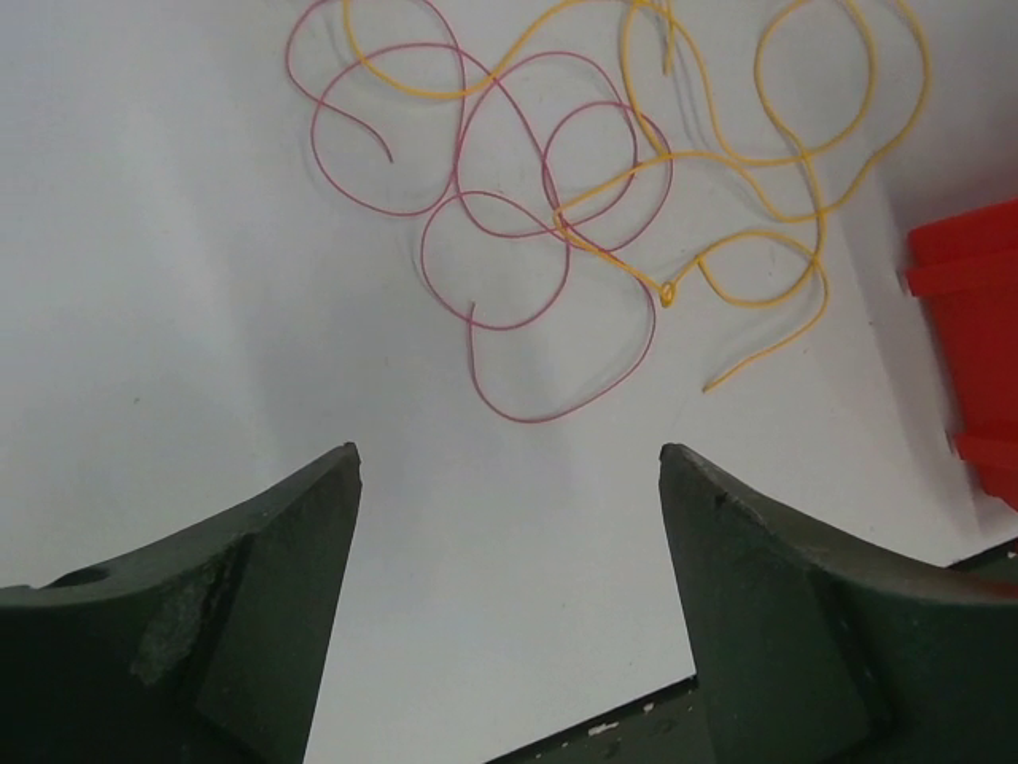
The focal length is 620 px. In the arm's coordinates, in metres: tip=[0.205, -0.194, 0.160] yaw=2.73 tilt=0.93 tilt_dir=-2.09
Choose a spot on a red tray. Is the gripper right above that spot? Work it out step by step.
Red tray: pixel (963, 274)
Spot straight below the gripper: (467, 437)
Offset right in the image ≈ 0.225 m
Offset up in the image ≈ 0.074 m
Image right, in the arm's axes = (cos(yaw), sin(yaw)) = (cos(2.73), sin(2.73)) = (-0.916, 0.400)
Image up, in the arm's axes = (-sin(yaw), cos(yaw)) = (-0.400, -0.916)
Move = offset right × image right + offset up × image up = 0.225 × (-0.916, 0.400) + 0.074 × (-0.400, -0.916) = (-0.236, 0.022) m
Target = tip + move = (0.205, -0.194) + (-0.236, 0.022) = (-0.031, -0.172) m
Length of the move = √((-0.236)² + 0.022²) = 0.237 m
Lined up (within 0.02 m)? 0.237 ≥ 0.02, so no
